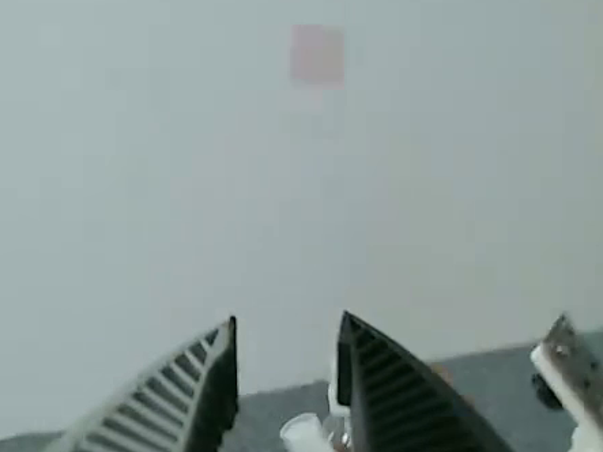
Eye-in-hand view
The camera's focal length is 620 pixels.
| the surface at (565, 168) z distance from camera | 0.71m |
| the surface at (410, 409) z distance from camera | 0.09m |
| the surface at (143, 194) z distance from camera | 0.59m |
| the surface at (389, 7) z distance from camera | 0.60m |
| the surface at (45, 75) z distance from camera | 0.54m |
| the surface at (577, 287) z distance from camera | 0.78m |
